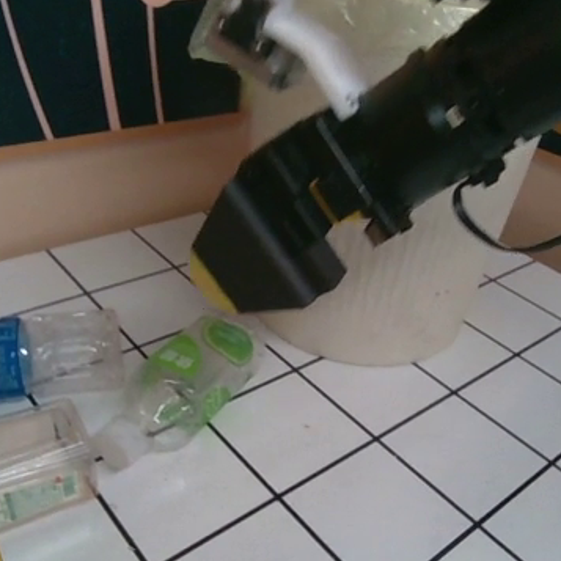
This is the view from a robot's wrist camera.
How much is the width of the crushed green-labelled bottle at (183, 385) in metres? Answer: approximately 0.063 m
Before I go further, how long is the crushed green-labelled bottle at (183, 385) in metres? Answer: approximately 0.149 m
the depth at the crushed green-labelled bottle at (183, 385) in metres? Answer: approximately 0.439 m
